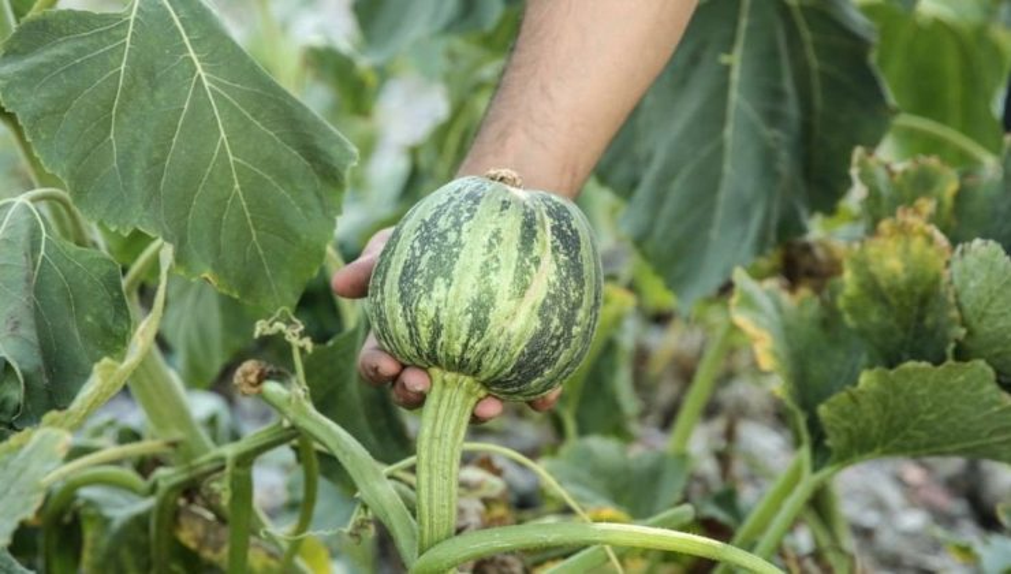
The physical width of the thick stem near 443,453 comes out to 0.1ft.
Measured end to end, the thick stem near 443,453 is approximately 0.4ft.
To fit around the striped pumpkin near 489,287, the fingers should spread 0.5ft.
